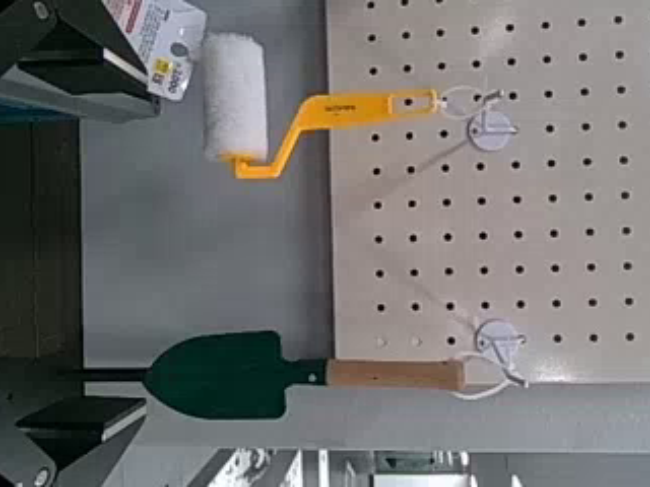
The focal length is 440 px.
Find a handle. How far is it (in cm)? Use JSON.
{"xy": [348, 372], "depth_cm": 29.1}
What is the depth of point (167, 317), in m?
0.426
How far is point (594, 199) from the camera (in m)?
0.358
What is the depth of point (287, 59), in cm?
41.4
